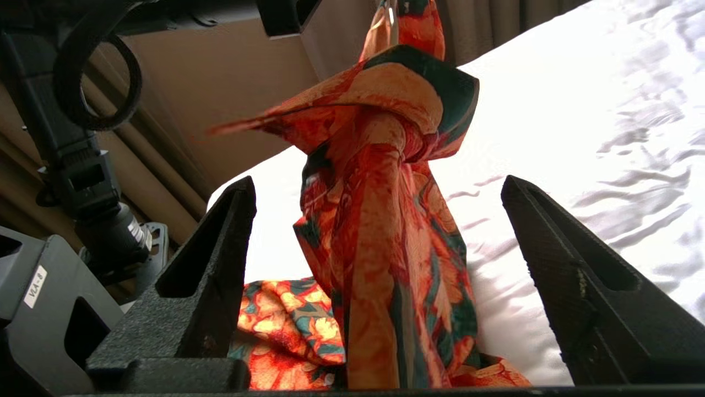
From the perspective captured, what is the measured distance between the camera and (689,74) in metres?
0.56

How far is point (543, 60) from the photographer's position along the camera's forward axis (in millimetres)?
728

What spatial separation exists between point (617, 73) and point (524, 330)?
525mm

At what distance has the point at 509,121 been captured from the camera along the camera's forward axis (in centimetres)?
63.1

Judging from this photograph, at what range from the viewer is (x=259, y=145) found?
1.58 m

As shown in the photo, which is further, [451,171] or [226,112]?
[226,112]

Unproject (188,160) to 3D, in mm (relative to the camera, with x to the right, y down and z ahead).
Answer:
(-656, -163, 1403)

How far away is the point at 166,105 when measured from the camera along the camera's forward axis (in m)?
1.28

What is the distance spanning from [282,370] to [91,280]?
23.4 centimetres

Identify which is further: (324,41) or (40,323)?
(324,41)

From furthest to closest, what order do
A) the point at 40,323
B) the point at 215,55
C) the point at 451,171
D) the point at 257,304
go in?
the point at 215,55 > the point at 451,171 > the point at 257,304 > the point at 40,323

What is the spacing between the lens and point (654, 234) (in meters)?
0.40

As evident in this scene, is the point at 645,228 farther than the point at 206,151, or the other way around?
the point at 206,151

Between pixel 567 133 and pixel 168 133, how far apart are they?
1.29 metres

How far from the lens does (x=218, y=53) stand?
4.306 feet

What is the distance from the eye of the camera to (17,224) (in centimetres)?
118.1

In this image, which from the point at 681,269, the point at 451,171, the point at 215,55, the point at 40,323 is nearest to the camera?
the point at 40,323

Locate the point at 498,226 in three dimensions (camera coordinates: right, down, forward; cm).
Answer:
(19.5, 3.4, 47.9)

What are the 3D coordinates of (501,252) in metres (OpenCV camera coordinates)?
(0.186, 0.064, 0.448)

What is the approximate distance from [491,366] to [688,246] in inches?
10.23

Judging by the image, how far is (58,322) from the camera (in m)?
0.30

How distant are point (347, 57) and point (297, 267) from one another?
1304 mm

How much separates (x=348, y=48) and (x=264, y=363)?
1.46 meters
